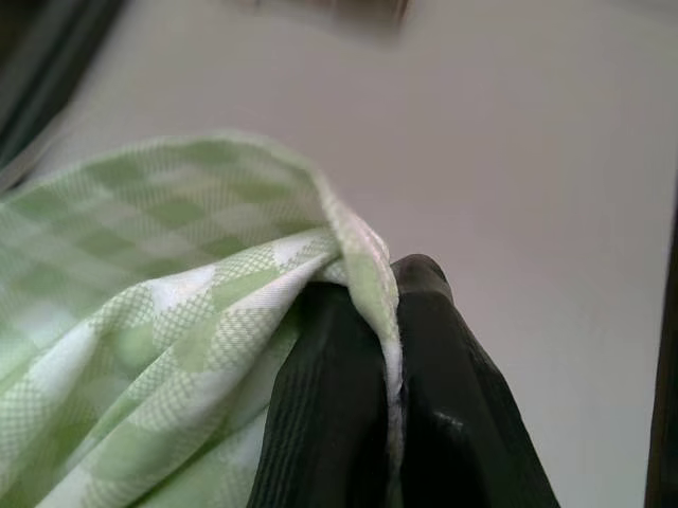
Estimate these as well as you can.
Prompt: Between pixel (458,30) and pixel (233,233), which is further from where the shot was taken?
Response: Pixel (458,30) is the farther one.

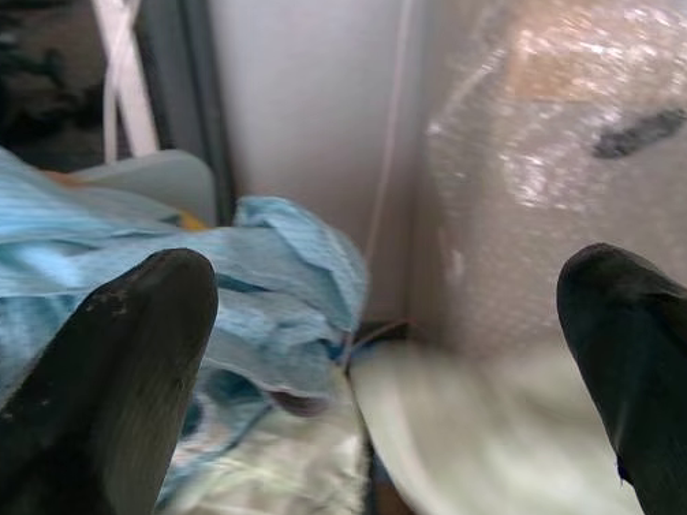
Prompt: Between pixel (163,26) and pixel (612,43), which is further from where the shot was taken?
Response: Pixel (163,26) is the farther one.

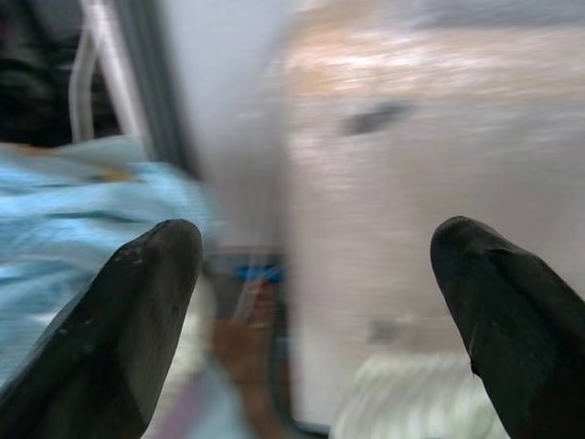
Prompt: Between pixel (528,282) and pixel (96,196), which is further from where the shot was taken?
Response: Pixel (96,196) is the farther one.

